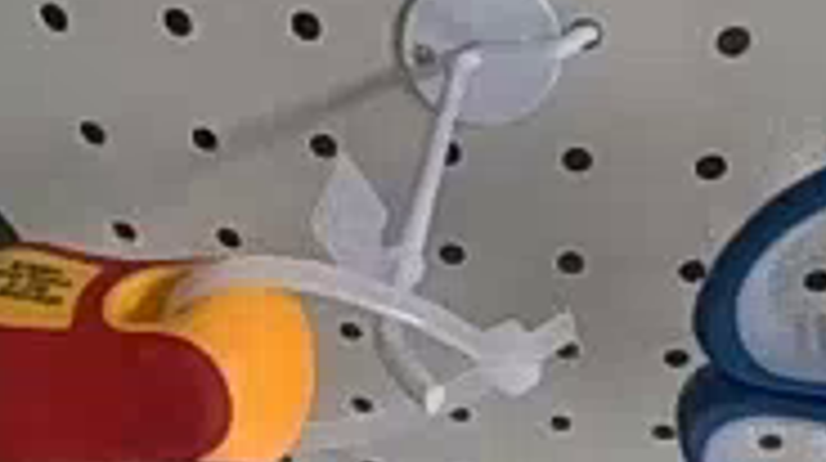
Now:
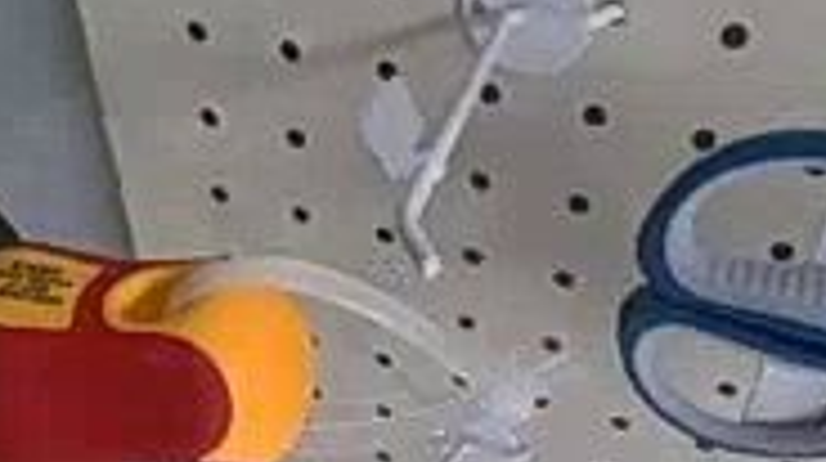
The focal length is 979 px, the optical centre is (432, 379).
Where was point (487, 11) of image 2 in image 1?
[434, 57]
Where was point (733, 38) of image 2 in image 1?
[732, 43]
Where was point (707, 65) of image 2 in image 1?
[703, 79]
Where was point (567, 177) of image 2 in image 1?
[553, 234]
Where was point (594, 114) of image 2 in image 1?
[576, 157]
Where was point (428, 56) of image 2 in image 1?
[366, 118]
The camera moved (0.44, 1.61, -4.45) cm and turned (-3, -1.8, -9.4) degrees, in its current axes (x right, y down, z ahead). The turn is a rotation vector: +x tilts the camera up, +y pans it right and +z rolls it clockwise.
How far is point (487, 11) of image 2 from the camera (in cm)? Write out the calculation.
In image 1: (434, 57)
Lens distortion: small
Corrected for the turn = (434, 57) rotated by (3, 1.8, 9.4) degrees = (523, 6)
Disparity in x = 523 - 487 = 36 px
Pixels from centre = 523 - 432 = 91 px
Depth = (focal length · move right - pixels from centre · move ahead) / disparity = (979 · 0.44 - 91 · (-4.45)) / 36 = (430.76 - (-404.95)) / 36 = 835.71 / 36 = 23.2 cm
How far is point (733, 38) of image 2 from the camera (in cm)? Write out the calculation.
In image 1: (732, 43)
Lens distortion: small
Corrected for the turn = (732, 43) rotated by (3, 1.8, 9.4) degrees = (829, 39)
Disparity in x = 829 - 733 = 96 px
Pixels from centre = 829 - 432 = 397 px
Depth = (focal length · move right - pixels from centre · move ahead) / disparity = (979 · 0.44 - 397 · (-4.45)) / 96 = (430.76 - (-1766.65)) / 96 = 2197.41 / 96 = 22.9 cm
